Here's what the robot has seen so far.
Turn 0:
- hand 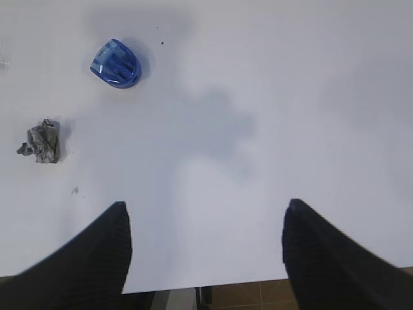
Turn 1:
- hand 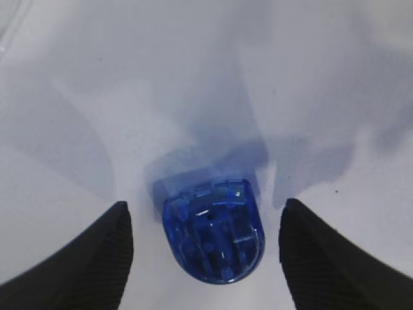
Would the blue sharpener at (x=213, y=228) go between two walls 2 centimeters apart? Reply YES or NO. NO
